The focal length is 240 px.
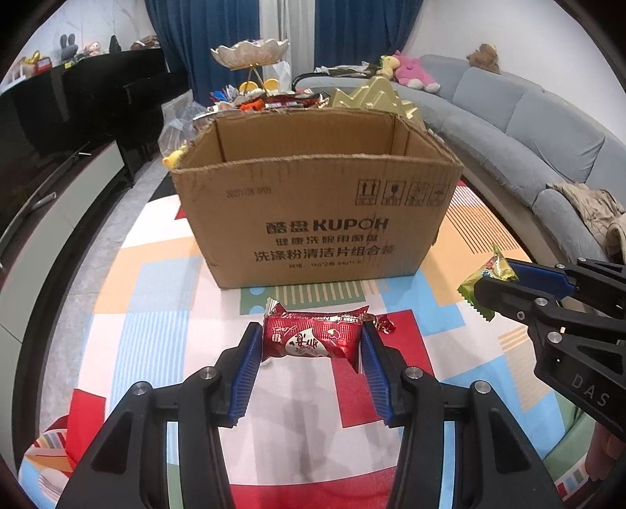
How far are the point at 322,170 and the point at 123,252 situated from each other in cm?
35.3

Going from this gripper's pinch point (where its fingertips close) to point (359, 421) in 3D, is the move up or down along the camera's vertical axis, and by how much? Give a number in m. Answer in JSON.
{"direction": "down", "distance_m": 0.097}

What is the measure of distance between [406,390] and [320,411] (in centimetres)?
13.8

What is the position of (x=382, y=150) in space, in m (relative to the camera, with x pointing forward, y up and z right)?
(0.284, 0.153, 0.096)

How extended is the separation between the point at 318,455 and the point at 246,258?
0.187 metres

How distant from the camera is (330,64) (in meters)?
1.865

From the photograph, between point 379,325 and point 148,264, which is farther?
point 148,264

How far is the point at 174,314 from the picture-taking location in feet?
0.781

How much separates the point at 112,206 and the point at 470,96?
2745 millimetres

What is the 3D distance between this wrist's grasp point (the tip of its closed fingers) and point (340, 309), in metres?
0.119

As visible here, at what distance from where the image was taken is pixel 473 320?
0.228 metres

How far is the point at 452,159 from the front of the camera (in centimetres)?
16.9

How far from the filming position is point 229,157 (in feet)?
0.900

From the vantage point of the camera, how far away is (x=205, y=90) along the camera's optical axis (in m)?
1.789

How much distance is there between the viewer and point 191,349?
0.213 metres

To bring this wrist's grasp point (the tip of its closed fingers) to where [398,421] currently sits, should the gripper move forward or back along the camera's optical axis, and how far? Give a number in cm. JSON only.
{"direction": "back", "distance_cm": 6.9}

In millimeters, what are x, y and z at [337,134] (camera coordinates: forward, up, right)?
(266, 164, 34)

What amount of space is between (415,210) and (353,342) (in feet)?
0.443

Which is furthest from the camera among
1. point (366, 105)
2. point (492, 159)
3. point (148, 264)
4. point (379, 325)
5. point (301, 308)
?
point (492, 159)

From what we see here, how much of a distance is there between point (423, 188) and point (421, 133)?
0.308 feet

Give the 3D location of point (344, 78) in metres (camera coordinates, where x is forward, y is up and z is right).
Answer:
(1.490, 1.505, 0.271)

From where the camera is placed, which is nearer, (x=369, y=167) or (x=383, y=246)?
(x=369, y=167)

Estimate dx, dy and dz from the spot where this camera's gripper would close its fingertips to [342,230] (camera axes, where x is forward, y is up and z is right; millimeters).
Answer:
(71, 65, 28)

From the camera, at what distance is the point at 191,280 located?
27.0 cm

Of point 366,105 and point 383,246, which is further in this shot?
point 366,105

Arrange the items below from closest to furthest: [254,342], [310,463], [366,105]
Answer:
1. [254,342]
2. [310,463]
3. [366,105]

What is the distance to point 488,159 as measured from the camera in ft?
2.463
